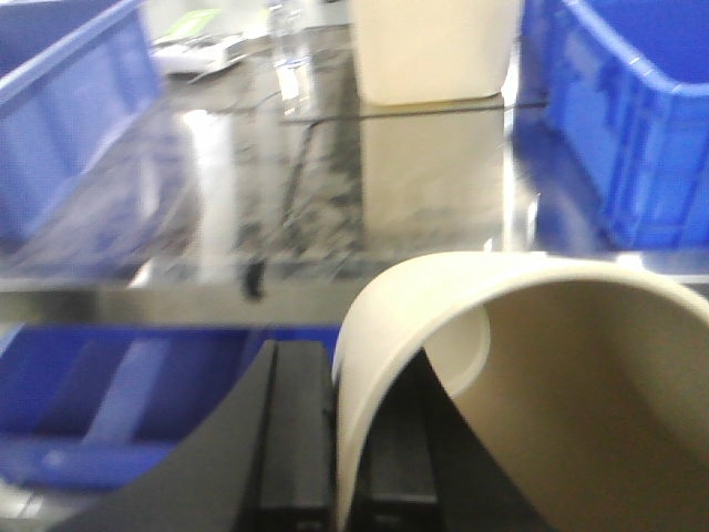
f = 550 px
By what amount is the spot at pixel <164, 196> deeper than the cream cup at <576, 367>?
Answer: 56.2 cm.
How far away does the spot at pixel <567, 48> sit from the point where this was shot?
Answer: It's about 63.4 cm away.
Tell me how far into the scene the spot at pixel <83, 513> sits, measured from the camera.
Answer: Roughly 6.3 cm from the viewpoint.
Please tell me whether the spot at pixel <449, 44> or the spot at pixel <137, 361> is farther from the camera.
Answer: I'd go with the spot at pixel <137, 361>.
